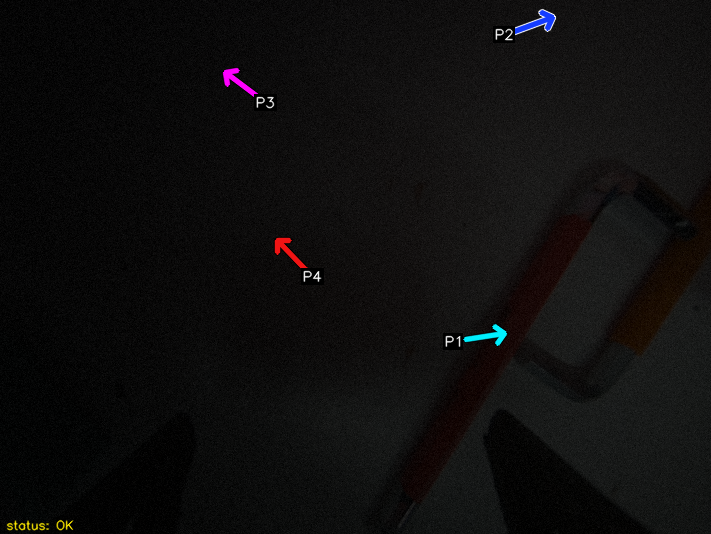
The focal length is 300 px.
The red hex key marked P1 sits 12.6 cm from the camera.
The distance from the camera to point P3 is 10.8 cm.
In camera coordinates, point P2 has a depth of 12.5 cm.
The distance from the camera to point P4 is 11.7 cm.
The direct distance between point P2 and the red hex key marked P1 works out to 12.1 cm.
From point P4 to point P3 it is 6.1 cm.
